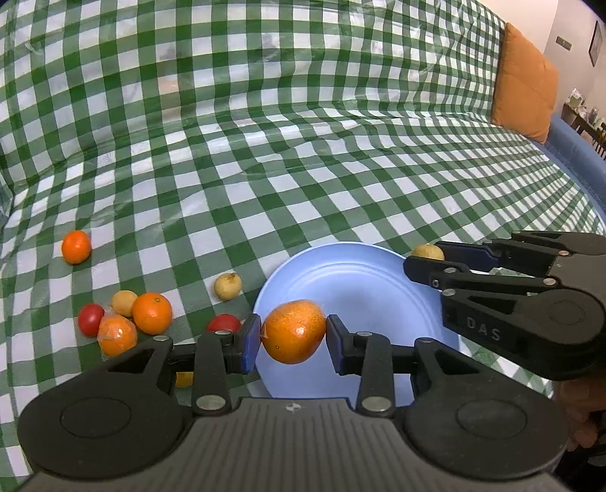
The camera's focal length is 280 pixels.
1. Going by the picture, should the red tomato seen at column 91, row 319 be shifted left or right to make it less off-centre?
Right
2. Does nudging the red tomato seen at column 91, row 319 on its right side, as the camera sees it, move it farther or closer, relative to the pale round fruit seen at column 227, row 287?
Farther
